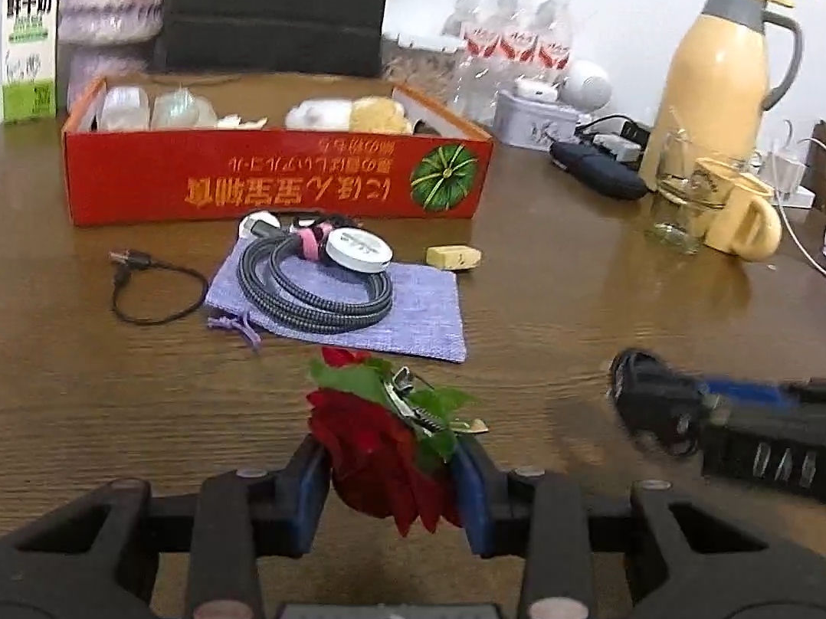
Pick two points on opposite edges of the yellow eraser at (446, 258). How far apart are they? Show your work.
Actual size ≈ 3.8 cm
Endpoints: (425, 258), (481, 258)
Apparent size = 481 − 425 = 56 px
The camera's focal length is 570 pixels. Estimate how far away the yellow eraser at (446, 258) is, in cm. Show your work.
Depth = focal length × actual size / apparent size = 570 × 3.8 / 56 = 38.7 cm
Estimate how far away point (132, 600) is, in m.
0.06
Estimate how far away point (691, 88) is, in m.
0.59
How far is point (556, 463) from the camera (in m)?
0.25
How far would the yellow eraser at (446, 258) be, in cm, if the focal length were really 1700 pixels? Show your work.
Depth = focal length × actual size / apparent size = 1700 × 3.8 / 56 = 115.4 cm
